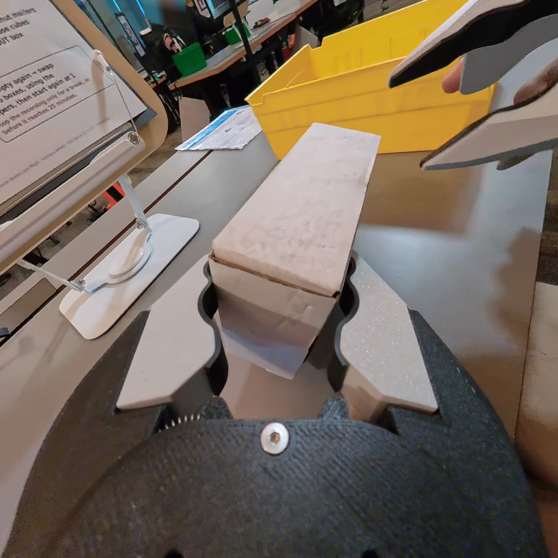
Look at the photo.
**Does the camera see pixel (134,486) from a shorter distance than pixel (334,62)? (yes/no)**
Yes

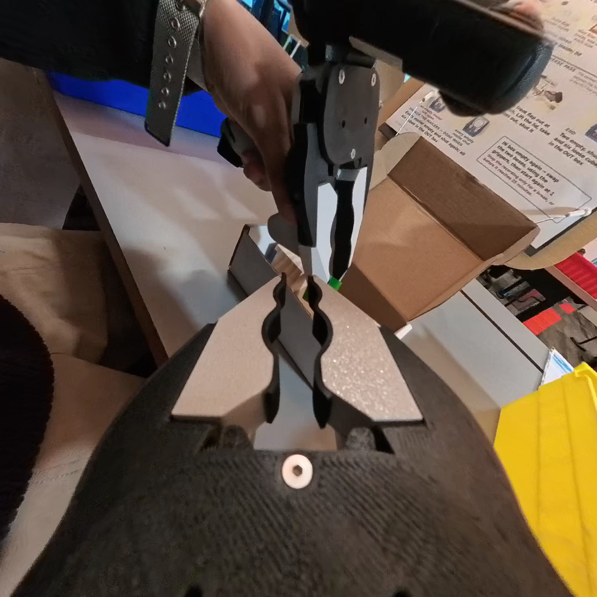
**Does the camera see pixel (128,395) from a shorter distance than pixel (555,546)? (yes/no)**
No

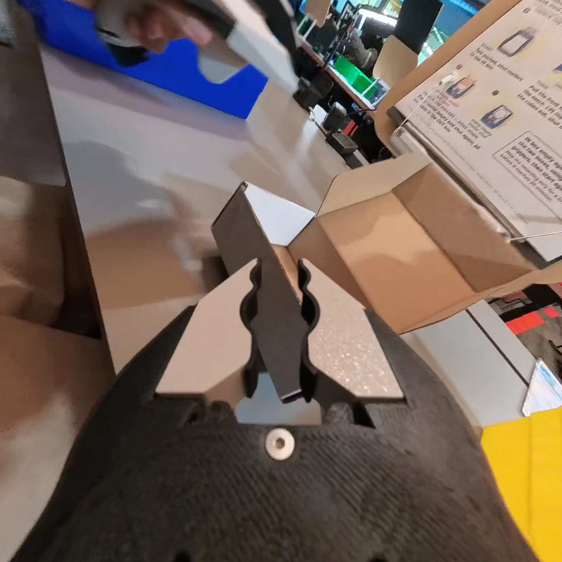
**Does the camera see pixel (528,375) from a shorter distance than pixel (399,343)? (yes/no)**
No

